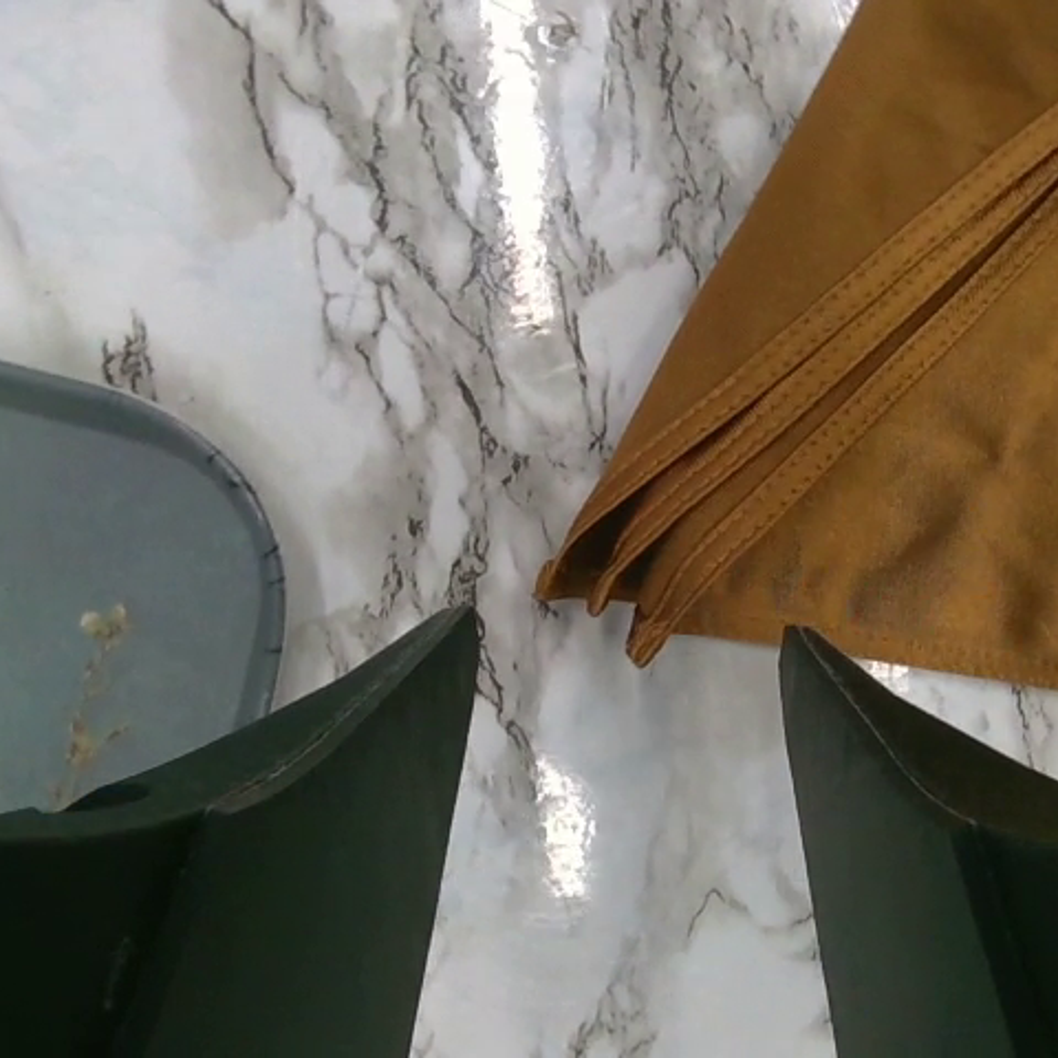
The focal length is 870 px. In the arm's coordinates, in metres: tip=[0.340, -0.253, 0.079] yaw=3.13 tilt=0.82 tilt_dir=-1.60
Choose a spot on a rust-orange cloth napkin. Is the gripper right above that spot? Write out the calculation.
Rust-orange cloth napkin: pixel (997, 408)
Spot straight below the gripper: (626, 614)
Gap right in the picture: about 0.089 m
Gap up in the picture: about 0.046 m
Picture right, in the arm's axes = (cos(yaw), sin(yaw)) = (cos(3.13), sin(3.13)) = (-1.000, 0.012)
Picture up, in the arm's axes = (-sin(yaw), cos(yaw)) = (-0.012, -1.000)
Move = gap right * picture right + gap up * picture up = 0.089 * (-1.000, 0.012) + 0.046 * (-0.012, -1.000) = (-0.090, -0.045) m
Target = tip + move = (0.340, -0.253) + (-0.090, -0.045) = (0.250, -0.298) m
Length of the move = sqrt((-0.090)^2 + (-0.045)^2) = 0.101 m
Lined up (within 0.02 m)? 0.101 >= 0.02, so no
